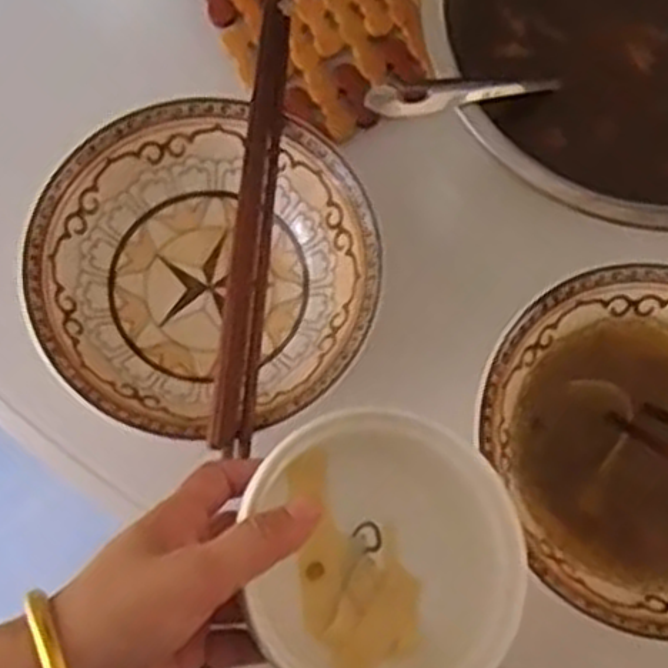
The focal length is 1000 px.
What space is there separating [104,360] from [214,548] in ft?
0.590

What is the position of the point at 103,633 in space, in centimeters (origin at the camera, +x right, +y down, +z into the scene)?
(-8.0, 10.3, 34.4)

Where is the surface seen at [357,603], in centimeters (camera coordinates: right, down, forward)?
(0.9, 11.3, 42.7)

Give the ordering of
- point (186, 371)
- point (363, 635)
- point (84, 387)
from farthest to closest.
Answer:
point (186, 371)
point (84, 387)
point (363, 635)

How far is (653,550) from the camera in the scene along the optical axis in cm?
50.9

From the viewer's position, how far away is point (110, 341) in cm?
52.1

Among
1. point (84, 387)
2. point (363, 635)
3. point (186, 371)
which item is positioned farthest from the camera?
point (186, 371)

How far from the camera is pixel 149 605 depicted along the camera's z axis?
1.147 feet

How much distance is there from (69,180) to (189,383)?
0.123 metres

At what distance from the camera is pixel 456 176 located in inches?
25.94

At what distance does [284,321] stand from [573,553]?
7.37 inches

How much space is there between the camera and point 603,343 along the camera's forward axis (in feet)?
1.744

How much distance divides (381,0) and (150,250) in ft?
0.696

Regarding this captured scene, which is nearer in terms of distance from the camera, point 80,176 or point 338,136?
point 80,176

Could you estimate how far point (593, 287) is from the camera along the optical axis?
0.515m

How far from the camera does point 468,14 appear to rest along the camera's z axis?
560 mm

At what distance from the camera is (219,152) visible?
1.768ft

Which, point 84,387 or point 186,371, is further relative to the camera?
point 186,371

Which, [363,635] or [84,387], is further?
[84,387]

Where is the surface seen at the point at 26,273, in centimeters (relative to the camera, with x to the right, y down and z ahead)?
(-15.4, -3.1, 49.1)

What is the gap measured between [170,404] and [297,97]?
0.205 meters

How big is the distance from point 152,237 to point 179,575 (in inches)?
9.45

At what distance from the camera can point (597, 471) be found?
51.6cm
